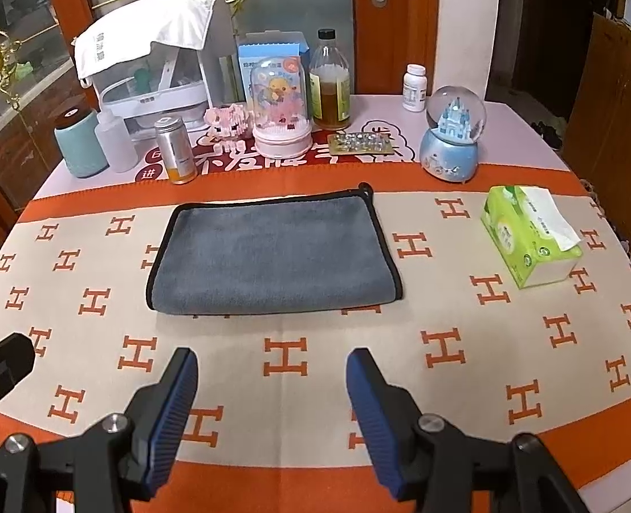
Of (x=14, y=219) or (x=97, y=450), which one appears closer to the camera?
(x=97, y=450)

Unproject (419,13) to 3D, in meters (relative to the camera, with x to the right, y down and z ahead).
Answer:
(0.251, -0.539, 0.620)

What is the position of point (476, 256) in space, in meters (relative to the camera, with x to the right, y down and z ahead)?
(0.222, -0.001, 0.442)

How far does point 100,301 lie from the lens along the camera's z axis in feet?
1.321

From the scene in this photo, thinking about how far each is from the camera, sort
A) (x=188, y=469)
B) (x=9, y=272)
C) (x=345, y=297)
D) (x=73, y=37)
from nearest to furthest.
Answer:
(x=188, y=469), (x=345, y=297), (x=9, y=272), (x=73, y=37)

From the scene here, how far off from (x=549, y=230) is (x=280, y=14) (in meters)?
0.685

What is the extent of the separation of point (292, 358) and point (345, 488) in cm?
14.8

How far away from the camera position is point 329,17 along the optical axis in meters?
0.663

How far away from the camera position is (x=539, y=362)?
33.8 cm

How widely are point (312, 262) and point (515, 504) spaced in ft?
1.233

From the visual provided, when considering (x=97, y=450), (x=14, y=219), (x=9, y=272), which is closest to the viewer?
(x=97, y=450)

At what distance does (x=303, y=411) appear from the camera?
0.319m

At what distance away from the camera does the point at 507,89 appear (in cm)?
261.7

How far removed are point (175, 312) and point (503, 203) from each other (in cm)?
44.4

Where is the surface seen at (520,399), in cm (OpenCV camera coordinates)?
(23.0, 15.2, 31.3)

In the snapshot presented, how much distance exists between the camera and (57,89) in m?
0.709

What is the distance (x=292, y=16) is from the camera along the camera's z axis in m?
0.655

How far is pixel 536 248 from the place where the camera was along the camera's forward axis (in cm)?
37.3

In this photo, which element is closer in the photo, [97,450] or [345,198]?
[97,450]

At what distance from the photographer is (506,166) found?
0.581 metres

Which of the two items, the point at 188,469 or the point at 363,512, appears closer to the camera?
the point at 363,512

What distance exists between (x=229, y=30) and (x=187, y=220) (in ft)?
1.540

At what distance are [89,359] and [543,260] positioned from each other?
56.9cm
